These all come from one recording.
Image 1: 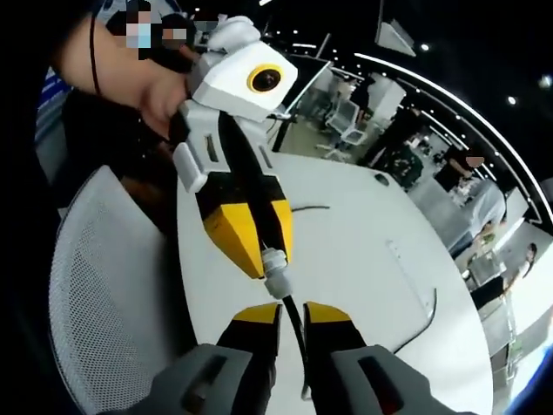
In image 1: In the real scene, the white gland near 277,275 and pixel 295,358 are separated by 229 millimetres, point to point.
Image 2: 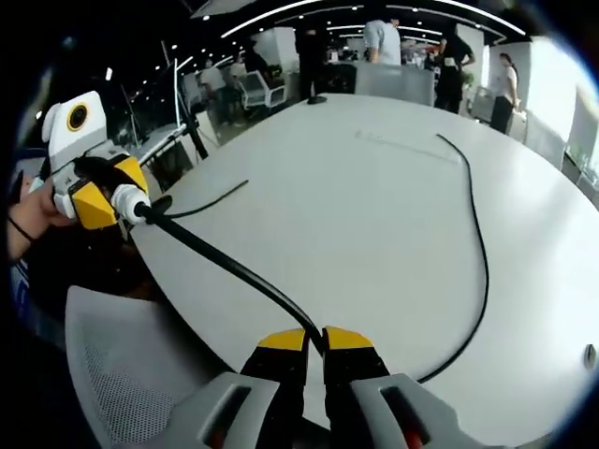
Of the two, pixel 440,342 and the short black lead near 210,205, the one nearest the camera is pixel 440,342.
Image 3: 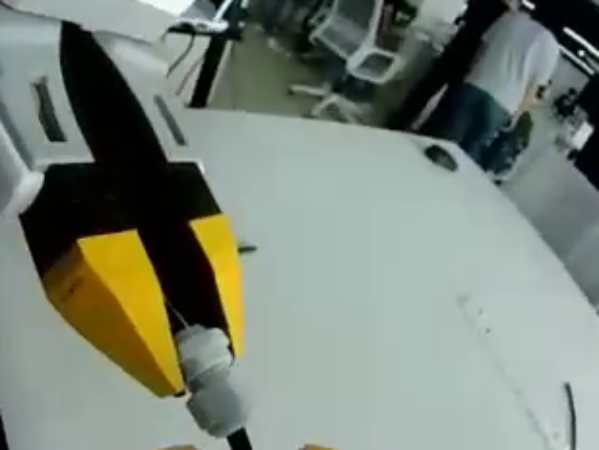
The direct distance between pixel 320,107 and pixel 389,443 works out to 2729 millimetres.
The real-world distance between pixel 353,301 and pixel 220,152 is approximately 278 millimetres.
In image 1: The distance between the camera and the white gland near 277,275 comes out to 112 millimetres.
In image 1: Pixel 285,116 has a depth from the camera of 560 millimetres.
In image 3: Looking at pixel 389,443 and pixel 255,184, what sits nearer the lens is pixel 389,443.
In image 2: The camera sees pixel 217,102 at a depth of 3069 millimetres.
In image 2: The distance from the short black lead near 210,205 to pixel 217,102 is 4052 millimetres.
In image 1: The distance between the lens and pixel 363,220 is 557 millimetres.
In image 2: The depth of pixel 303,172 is 413 millimetres.
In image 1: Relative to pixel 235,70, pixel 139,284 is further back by 113 millimetres.
